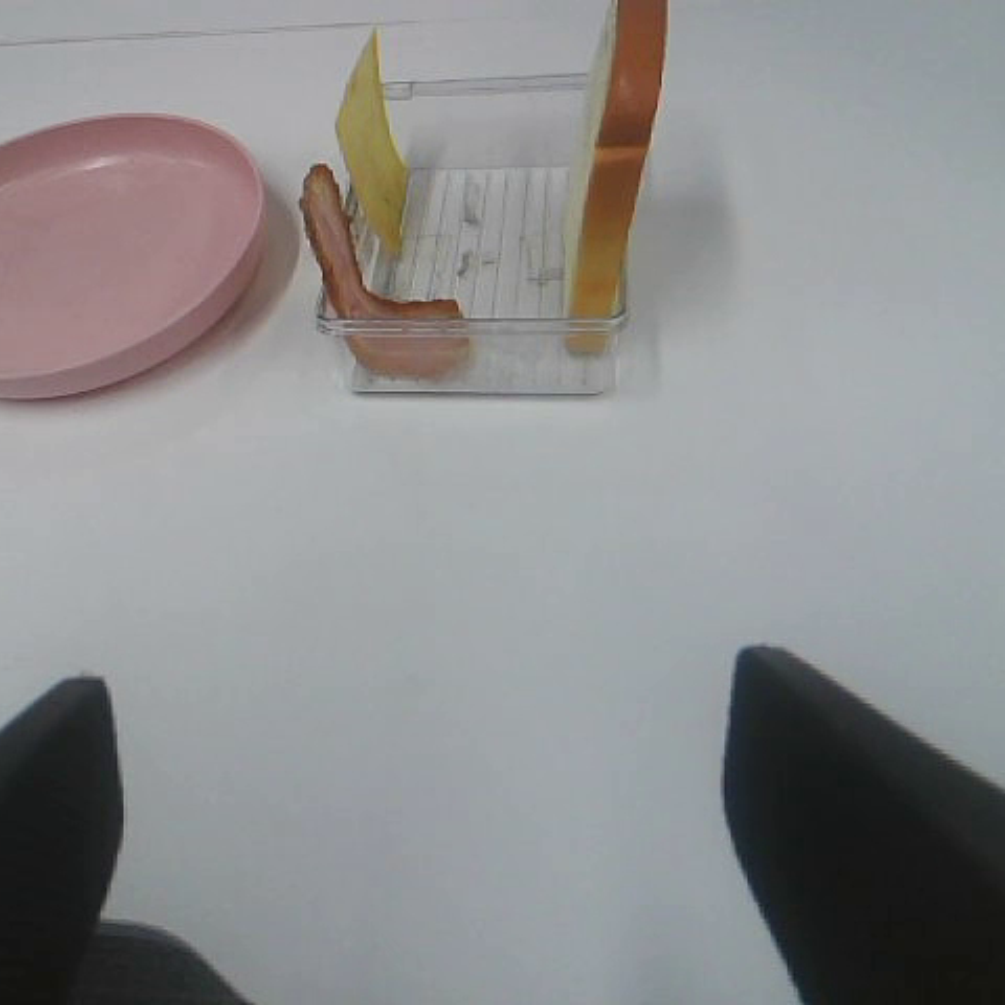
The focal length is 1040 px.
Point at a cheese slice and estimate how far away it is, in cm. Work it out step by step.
Pixel: (373, 170)
Edges: (353, 68), (395, 257)
Size in pixels = sqrt((395 - 353)^2 + (257 - 68)^2) = 194 px
True size: about 9.2 cm
Depth = focal length * true size / size in pixels = 1040 * 9.2 / 194 = 49.3 cm
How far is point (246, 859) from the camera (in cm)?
35.1
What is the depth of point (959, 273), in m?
0.489
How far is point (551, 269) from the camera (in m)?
0.525
